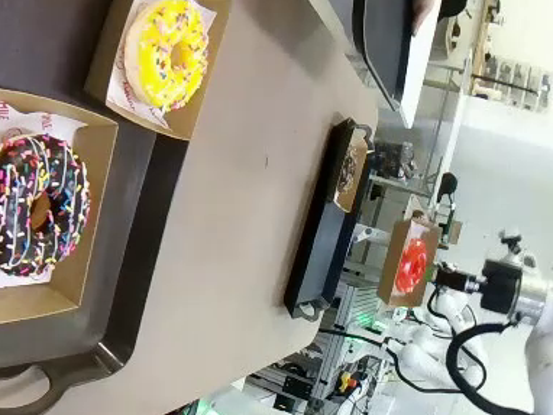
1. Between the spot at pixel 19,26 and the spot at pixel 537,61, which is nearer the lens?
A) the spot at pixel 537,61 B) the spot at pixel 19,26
B
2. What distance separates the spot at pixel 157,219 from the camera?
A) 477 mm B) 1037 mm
A
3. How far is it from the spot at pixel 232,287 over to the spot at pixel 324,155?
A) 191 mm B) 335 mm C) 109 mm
B
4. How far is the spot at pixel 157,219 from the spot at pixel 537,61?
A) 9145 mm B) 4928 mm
B
